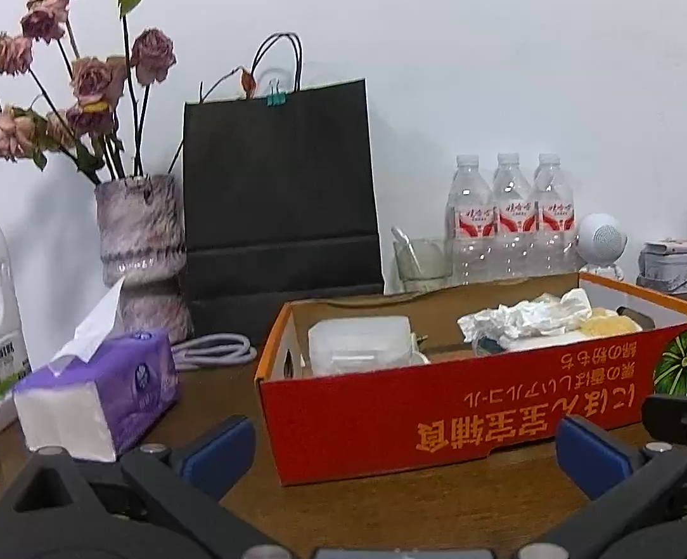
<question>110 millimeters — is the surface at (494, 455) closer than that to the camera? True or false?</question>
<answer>false</answer>
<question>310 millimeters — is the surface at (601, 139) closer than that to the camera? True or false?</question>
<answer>false</answer>
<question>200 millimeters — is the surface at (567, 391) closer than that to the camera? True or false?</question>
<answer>false</answer>
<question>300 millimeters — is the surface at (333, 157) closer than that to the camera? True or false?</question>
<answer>false</answer>
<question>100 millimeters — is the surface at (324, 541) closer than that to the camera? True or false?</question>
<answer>false</answer>
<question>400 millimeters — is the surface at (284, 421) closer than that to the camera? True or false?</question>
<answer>true</answer>
